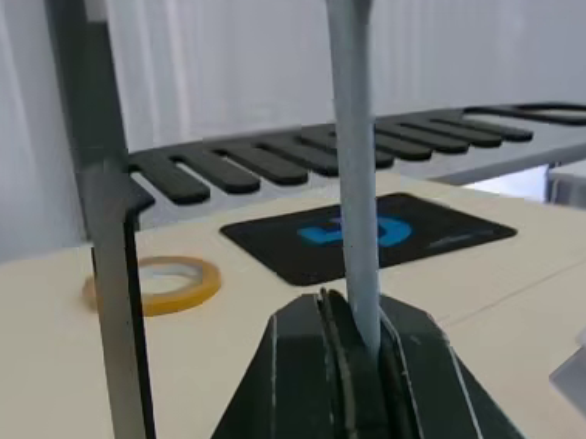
Input: Camera distance of the spot at pixel (173, 286)? Reply in plain English.
Output: Somewhere near 0.543 m.
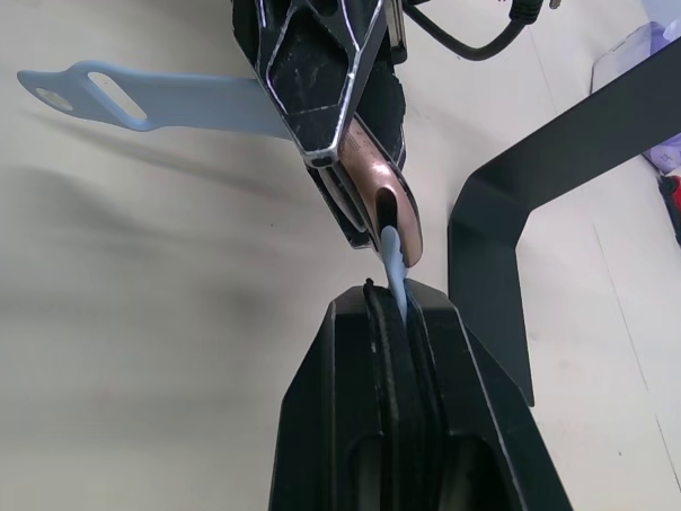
Input: Camera distance of the strap at (397, 269)? Reply in plain English.
Output: Somewhere near 0.079 m.
